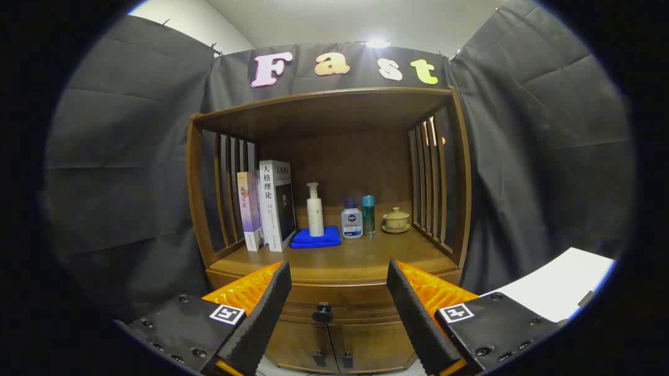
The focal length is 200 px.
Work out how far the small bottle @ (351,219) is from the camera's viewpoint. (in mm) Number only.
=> 529
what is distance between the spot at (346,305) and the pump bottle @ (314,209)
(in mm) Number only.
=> 318
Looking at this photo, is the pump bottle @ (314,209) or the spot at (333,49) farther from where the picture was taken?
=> spot at (333,49)
